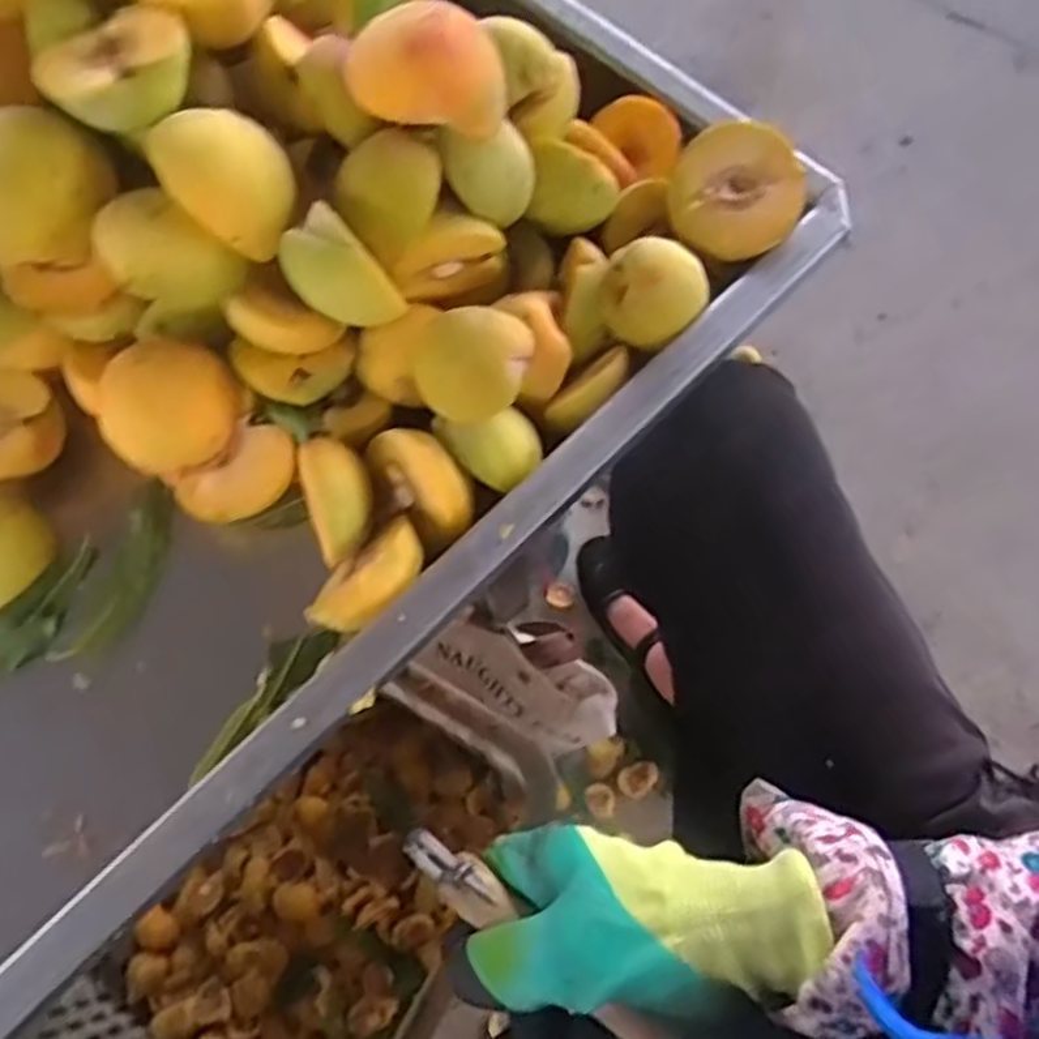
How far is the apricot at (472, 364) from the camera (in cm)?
40.9
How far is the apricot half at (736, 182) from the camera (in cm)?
44.8
